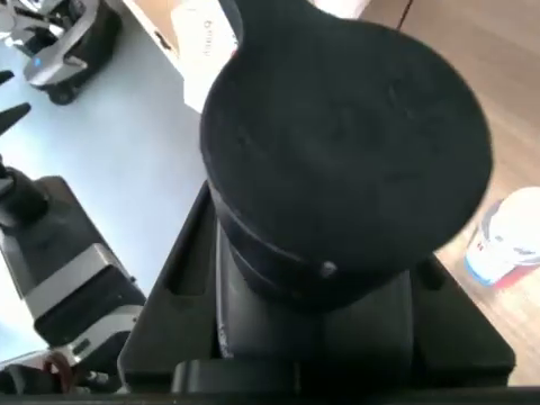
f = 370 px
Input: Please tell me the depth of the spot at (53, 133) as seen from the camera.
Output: Around 194.1 centimeters.
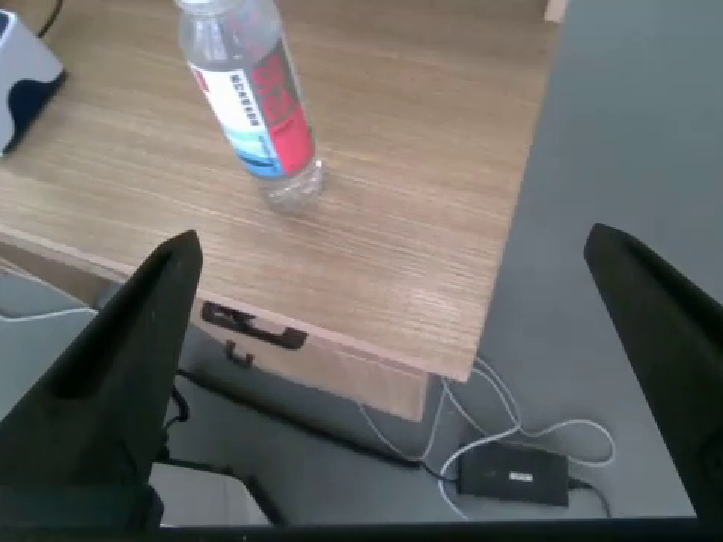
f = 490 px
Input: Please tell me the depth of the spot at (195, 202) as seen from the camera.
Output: Around 41.5 centimeters.
